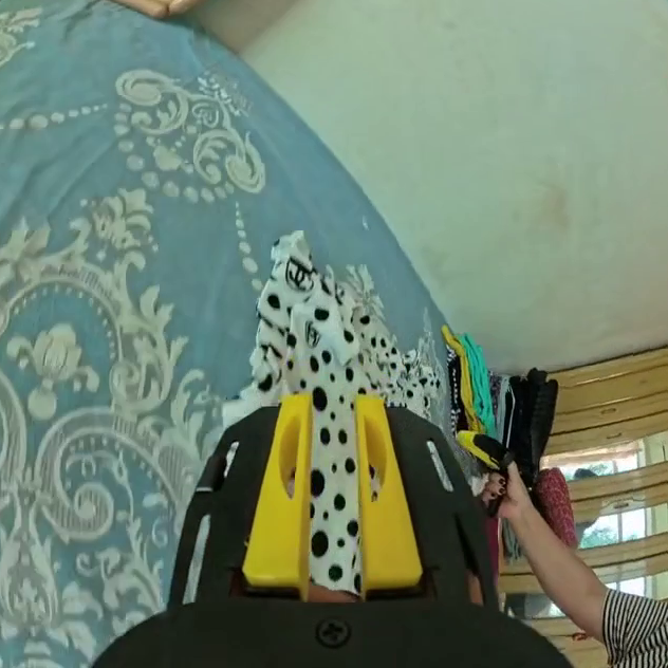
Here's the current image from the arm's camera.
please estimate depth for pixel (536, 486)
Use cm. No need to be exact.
Looks like 120 centimetres.
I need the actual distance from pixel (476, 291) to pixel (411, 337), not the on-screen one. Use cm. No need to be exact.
That's roughly 61 centimetres.
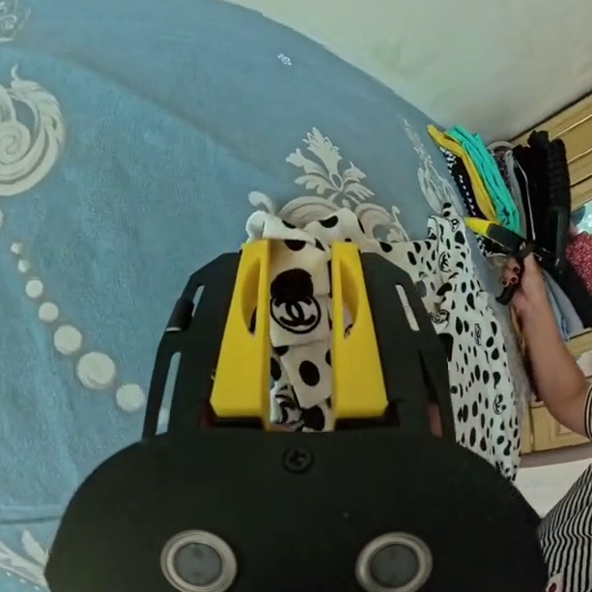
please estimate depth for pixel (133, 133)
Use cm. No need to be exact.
Looks like 19 centimetres.
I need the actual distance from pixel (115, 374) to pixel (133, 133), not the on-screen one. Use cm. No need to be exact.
That's roughly 20 centimetres.
